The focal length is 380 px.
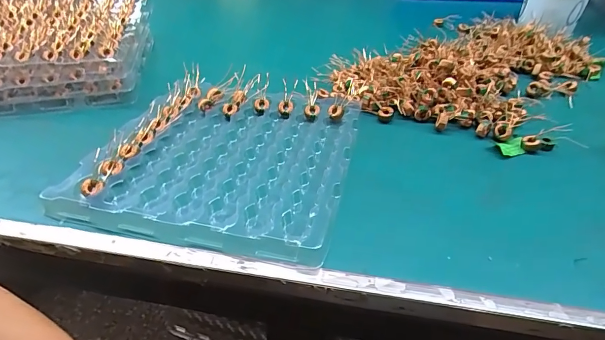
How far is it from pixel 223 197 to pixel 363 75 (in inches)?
13.23

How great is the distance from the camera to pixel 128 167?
1.393ft

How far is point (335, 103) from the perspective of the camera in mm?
525

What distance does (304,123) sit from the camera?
51.2cm

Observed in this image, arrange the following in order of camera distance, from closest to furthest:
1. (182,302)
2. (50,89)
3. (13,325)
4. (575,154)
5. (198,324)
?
(13,325)
(182,302)
(575,154)
(50,89)
(198,324)

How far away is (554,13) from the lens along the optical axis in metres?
0.747

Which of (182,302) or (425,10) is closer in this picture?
(182,302)

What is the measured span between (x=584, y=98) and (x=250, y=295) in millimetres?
575

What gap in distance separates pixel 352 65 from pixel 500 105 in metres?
0.237

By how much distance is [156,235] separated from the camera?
0.357 metres

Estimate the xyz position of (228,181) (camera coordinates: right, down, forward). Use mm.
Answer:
(-79, 12, 402)

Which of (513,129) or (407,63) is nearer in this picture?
(513,129)

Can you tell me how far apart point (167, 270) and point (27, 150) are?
0.296 m

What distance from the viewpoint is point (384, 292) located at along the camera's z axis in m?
0.309

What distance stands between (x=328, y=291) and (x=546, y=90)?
0.491 m

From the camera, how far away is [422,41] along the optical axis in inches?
25.65

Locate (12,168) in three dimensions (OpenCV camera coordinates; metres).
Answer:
(-0.344, -0.002, 0.448)

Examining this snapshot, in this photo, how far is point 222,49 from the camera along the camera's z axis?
4.953 ft

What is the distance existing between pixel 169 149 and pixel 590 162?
50.6cm

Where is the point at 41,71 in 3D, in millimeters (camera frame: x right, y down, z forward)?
(-376, -142, 544)

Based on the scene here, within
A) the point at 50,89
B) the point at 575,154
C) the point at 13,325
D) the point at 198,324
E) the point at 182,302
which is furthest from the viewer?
the point at 198,324

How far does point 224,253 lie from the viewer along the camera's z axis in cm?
34.2
